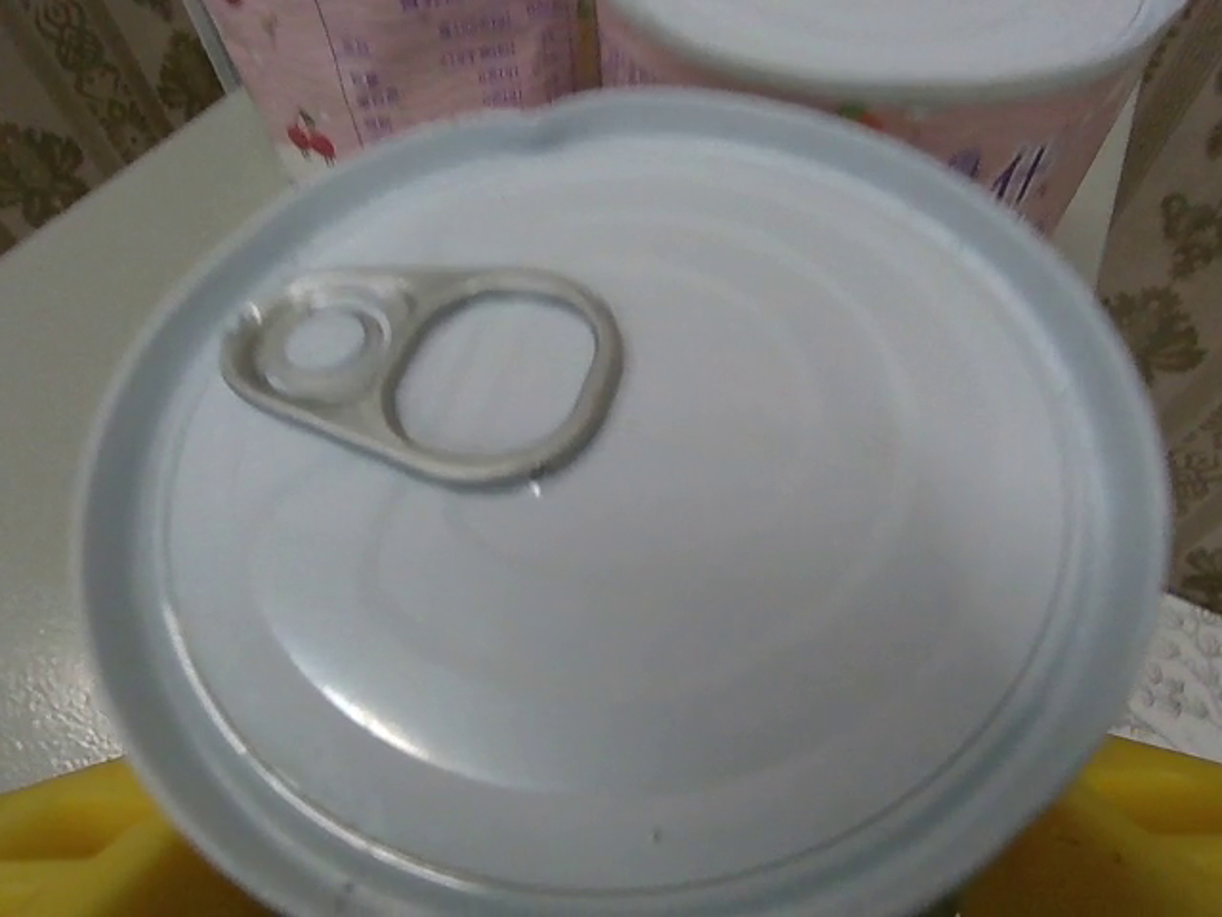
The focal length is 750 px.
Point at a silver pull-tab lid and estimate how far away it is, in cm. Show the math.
Location: (340, 396)
Edges: (226, 377), (619, 377)
Span in the image = 619 − 226 = 393 px
True span ≈ 3.2 cm
Depth = focal length × true span / span in the image = 750 × 3.2 / 393 = 6.1 cm
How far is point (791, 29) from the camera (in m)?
0.085
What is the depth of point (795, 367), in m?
0.061
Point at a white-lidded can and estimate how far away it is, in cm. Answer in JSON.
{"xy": [1012, 90], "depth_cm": 7.8}
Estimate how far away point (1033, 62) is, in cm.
7.9
